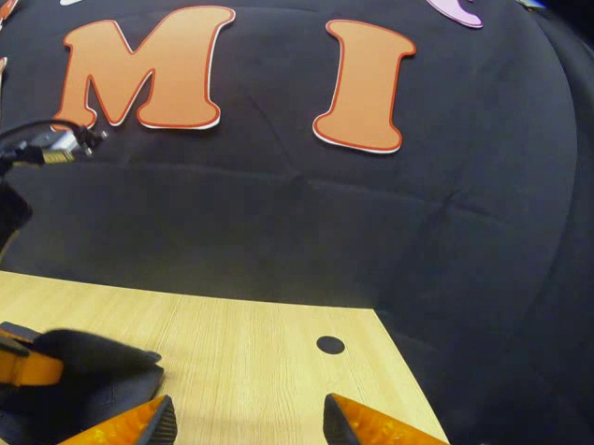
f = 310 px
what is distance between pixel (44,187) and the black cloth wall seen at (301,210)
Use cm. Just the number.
56.5

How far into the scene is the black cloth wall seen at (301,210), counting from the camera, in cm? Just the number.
57.6

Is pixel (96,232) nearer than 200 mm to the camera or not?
No.

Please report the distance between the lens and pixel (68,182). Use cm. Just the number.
49.3

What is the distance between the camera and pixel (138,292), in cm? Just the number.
58.1

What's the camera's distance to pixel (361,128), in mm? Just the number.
528

